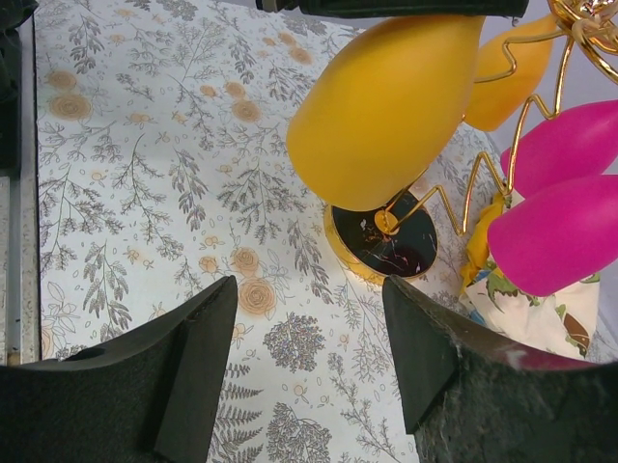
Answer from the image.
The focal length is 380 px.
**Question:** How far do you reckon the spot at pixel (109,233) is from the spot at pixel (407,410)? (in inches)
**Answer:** 13.1 in

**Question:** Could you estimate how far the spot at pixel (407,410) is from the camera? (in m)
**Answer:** 0.114 m

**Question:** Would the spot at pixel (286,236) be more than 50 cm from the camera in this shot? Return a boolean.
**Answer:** false

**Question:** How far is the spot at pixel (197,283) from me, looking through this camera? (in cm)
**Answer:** 36.4 cm

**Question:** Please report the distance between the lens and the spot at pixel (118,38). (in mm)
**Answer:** 482 mm

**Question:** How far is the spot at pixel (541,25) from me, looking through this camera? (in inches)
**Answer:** 14.5 in

